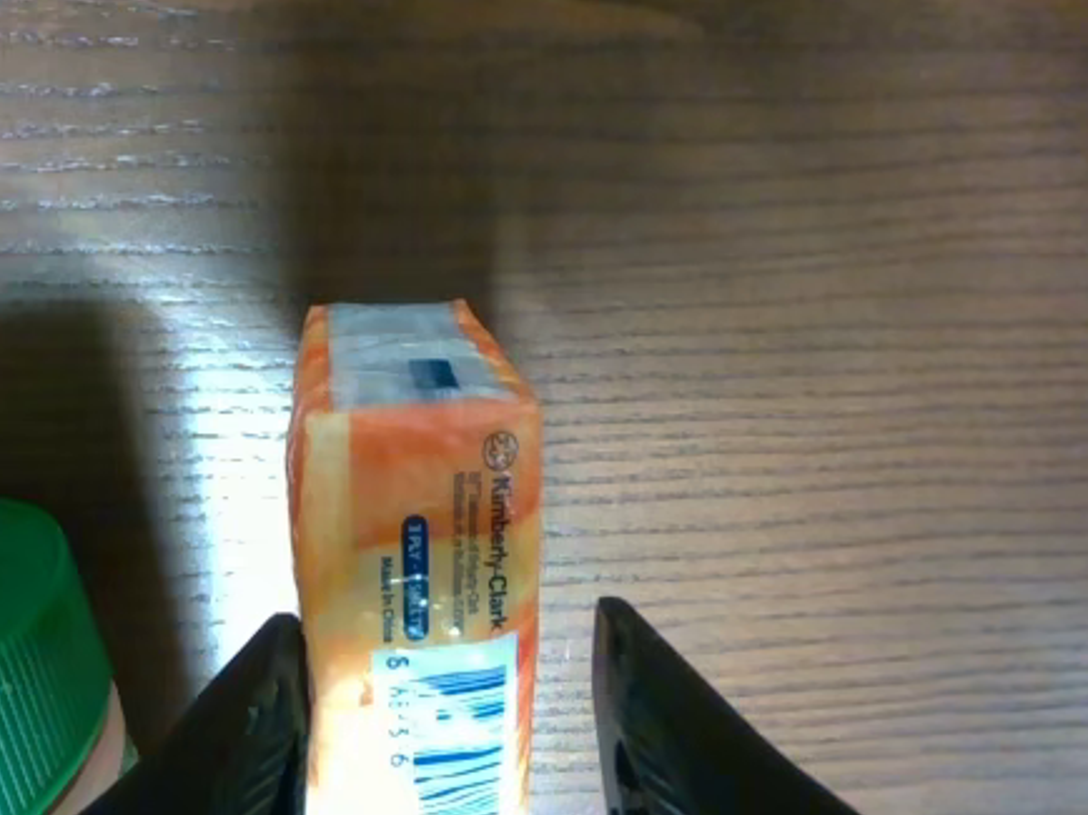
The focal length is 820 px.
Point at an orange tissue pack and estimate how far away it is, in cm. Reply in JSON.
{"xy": [414, 432], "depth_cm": 7.9}
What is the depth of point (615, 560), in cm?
14.6
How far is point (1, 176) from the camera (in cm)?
11.6
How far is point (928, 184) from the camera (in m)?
0.131
